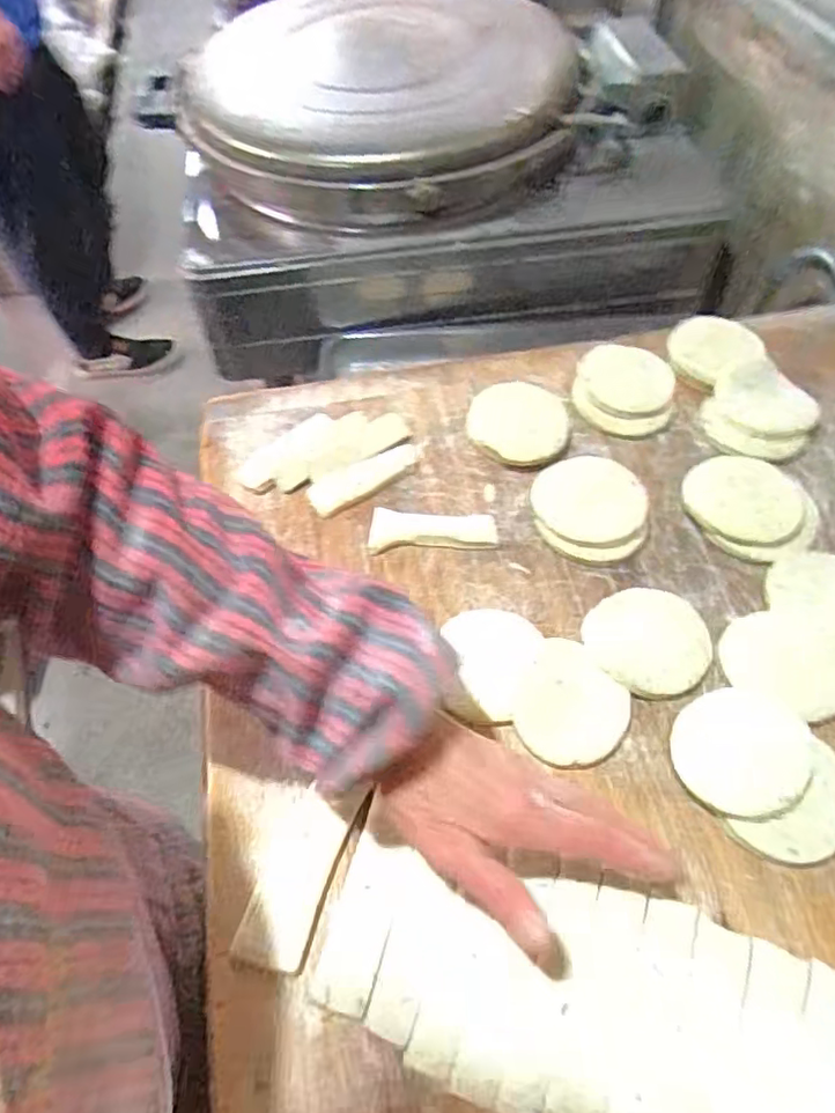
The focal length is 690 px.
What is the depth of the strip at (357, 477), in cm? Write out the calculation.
Edges: (310, 505), (422, 447)
Real size ≈ 9.6 cm
Size in the image = sqrt((422 - 310)^2 + (505 - 447)^2) = 126 px
Depth = focal length * real size / size in the image = 690 * 9.6 / 126 = 52.6 cm
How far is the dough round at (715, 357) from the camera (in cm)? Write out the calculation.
Edges: (676, 374), (751, 330)
Real size ≈ 7.4 cm
Size in the image = sqrt((751 - 676)^2 + (374 - 330)^2) = 87 px
Depth = focal length * real size / size in the image = 690 * 7.4 / 87 = 58.7 cm
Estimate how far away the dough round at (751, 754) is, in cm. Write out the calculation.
Edges: (669, 758), (814, 758)
Real size ≈ 8.4 cm
Size in the image = 814 - 669 = 145 px
Depth = focal length * real size / size in the image = 690 * 8.4 / 145 = 40.0 cm
